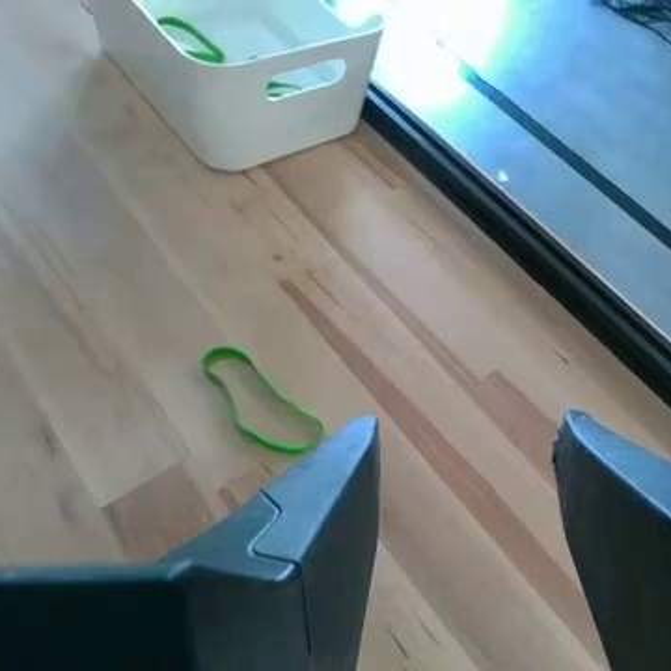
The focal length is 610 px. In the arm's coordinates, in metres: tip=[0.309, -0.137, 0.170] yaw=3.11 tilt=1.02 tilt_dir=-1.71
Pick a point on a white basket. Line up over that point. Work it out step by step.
White basket: at (287, 58)
Going straight down, the gripper lands at: (365, 638)
Gap right in the picture ≈ -0.070 m
Gap up in the picture ≈ 0.284 m
Picture right, in the arm's axes = (cos(yaw), sin(yaw)) = (cos(3.11), sin(3.11)) = (-1.000, 0.032)
Picture up, in the arm's axes = (-sin(yaw), cos(yaw)) = (-0.032, -1.000)
Move = gap right × picture right + gap up × picture up = -0.070 × (-1.000, 0.032) + 0.284 × (-0.032, -1.000) = (0.061, -0.286) m
Goal = tip + move = (0.309, -0.137) + (0.061, -0.286) = (0.370, -0.423) m
Length of the move = √(0.061² + (-0.286)²) = 0.292 m
Lined up before moving (within 0.02 m)? 0.292 ≥ 0.02, so no
